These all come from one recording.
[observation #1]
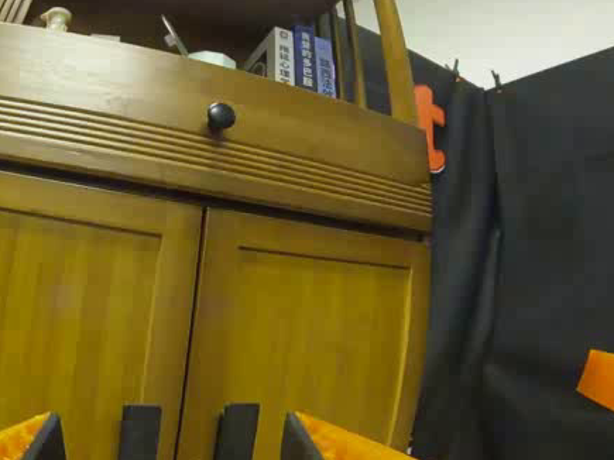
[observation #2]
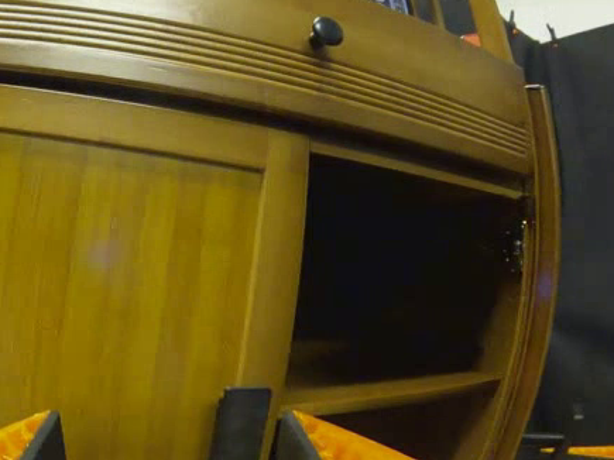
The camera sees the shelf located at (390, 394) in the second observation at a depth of 344 mm.
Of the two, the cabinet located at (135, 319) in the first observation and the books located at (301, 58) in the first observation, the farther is the books.
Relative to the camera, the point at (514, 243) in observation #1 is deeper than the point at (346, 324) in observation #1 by 732 mm.
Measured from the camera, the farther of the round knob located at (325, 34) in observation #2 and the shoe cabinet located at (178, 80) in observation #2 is the round knob.
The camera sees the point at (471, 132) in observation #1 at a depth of 1238 mm.
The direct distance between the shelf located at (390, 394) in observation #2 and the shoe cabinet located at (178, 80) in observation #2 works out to 310 mm.
